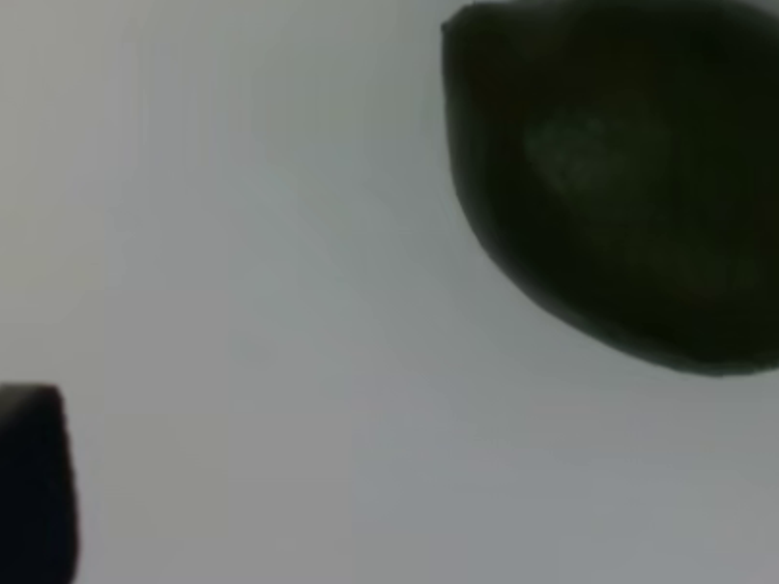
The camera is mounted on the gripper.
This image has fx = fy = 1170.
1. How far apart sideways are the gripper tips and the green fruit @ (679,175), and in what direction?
right 29 mm
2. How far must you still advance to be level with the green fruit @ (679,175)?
60 mm
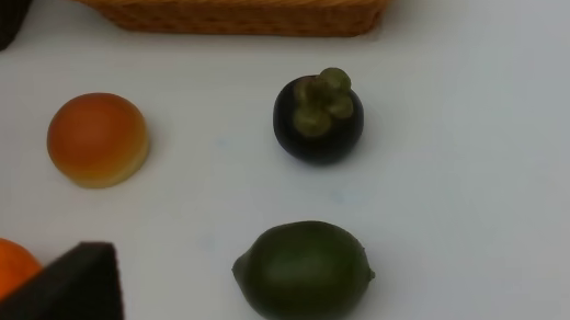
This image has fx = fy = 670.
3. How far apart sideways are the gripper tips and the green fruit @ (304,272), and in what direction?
left 23 mm
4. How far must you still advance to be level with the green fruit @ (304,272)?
199 mm
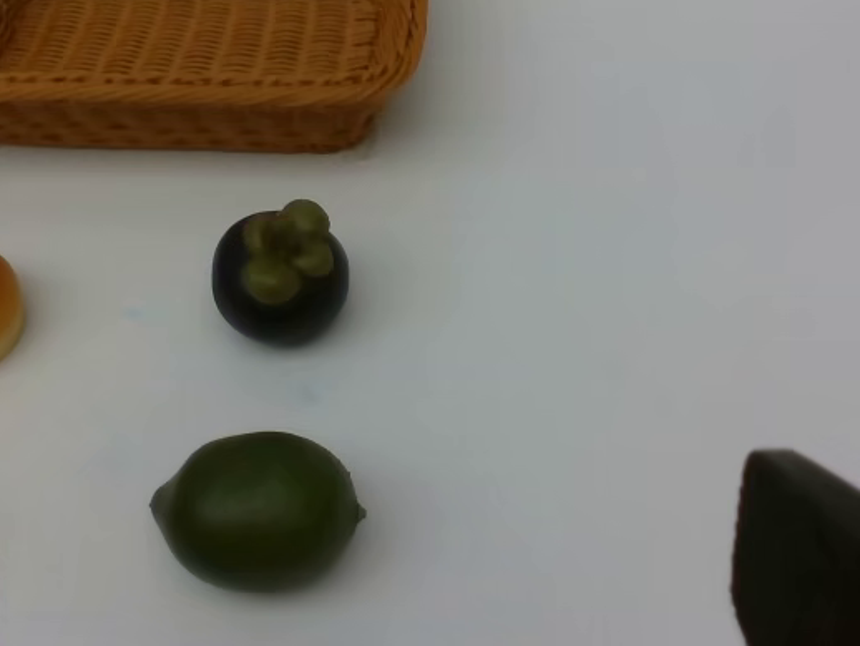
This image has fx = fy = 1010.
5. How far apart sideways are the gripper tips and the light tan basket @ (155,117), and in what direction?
left 83 mm
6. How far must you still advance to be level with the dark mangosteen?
298 mm
